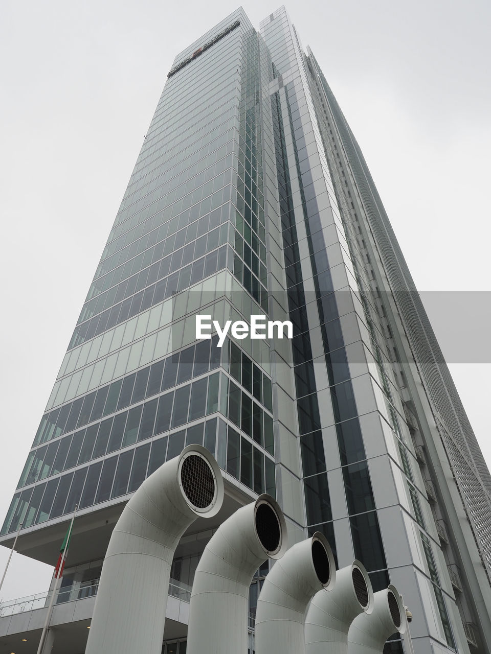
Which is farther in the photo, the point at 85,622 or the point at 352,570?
the point at 85,622

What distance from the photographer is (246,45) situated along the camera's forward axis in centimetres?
6638

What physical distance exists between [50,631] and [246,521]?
1263 centimetres

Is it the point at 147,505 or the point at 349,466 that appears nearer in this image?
the point at 147,505

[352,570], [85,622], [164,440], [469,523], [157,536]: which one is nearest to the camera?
[157,536]

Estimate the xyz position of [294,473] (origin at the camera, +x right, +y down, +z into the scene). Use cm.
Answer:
(287, 856, 2819)

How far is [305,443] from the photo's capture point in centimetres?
2995

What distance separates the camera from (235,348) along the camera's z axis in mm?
28156

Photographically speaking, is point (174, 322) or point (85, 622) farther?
point (174, 322)

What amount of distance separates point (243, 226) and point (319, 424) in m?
16.1

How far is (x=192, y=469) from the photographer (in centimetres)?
1171

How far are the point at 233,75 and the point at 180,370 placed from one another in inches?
1658

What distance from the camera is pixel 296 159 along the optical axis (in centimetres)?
5016

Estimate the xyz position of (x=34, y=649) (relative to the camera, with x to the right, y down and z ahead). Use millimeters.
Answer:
(-9252, 14107, 21172)

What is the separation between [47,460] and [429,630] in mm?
21744

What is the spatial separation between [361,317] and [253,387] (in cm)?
1123

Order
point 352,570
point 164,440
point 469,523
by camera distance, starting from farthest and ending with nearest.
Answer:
point 469,523 > point 164,440 > point 352,570

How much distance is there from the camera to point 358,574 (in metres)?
15.9

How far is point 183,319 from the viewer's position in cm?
3072

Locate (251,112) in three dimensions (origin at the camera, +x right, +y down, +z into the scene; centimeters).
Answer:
(69, -2323, 5228)

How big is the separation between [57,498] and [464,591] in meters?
25.3

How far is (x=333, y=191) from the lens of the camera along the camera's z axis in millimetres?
46344

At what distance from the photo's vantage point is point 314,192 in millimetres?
44125
